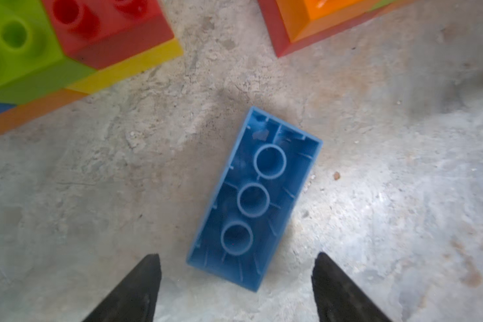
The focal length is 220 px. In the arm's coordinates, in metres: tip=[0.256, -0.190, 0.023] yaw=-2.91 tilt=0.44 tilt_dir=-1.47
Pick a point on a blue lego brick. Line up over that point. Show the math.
Blue lego brick: pixel (254, 199)
Where the gripper would land: (237, 260)
Gap right in the image ≈ 0.008 m
Gap up in the image ≈ 0.025 m
Image right, in the arm's axes = (cos(yaw), sin(yaw)) = (cos(-2.91), sin(-2.91)) = (-0.973, -0.230)
Image up, in the arm's axes = (-sin(yaw), cos(yaw)) = (0.230, -0.973)
Move = gap right × image right + gap up × image up = 0.008 × (-0.973, -0.230) + 0.025 × (0.230, -0.973) = (-0.002, -0.026) m
Goal = tip + move = (0.256, -0.190) + (-0.002, -0.026) = (0.254, -0.216) m
Distance to move = √((-0.002)² + (-0.026)²) = 0.026 m
Lined up already (within 0.02 m)? 0.026 ≥ 0.02, so no
